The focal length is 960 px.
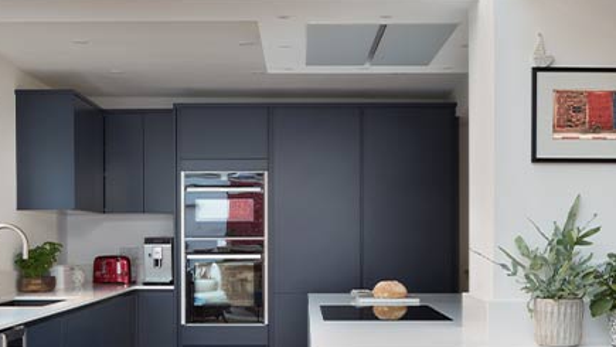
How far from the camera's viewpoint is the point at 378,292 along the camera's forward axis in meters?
5.11

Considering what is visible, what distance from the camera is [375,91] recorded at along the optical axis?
22.4ft

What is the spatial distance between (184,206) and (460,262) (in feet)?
6.67

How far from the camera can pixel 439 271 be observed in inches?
256

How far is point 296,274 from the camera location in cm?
647

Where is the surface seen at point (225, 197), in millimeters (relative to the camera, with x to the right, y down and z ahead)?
(-559, 164, 6519)

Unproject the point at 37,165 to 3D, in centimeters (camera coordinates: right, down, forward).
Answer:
(-168, -5, 596)

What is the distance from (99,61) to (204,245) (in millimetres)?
1499

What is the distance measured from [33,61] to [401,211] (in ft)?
8.47

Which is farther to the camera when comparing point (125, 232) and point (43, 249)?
point (125, 232)

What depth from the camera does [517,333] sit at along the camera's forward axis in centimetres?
319

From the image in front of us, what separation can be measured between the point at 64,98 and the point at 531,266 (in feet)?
12.2

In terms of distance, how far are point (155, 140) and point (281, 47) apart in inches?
90.8

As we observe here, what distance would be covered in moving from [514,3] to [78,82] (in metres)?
4.07

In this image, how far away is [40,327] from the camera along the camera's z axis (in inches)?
166

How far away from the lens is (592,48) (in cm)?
326

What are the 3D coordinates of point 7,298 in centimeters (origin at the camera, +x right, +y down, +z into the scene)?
(-174, 72, 554)

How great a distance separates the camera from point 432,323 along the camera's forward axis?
3823 mm

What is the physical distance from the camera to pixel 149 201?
6.77 metres

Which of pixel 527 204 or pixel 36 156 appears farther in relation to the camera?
pixel 36 156

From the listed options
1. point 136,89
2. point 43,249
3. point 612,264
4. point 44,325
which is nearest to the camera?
point 612,264

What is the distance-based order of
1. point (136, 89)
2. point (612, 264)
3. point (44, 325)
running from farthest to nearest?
point (136, 89), point (44, 325), point (612, 264)

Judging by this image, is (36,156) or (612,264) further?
(36,156)
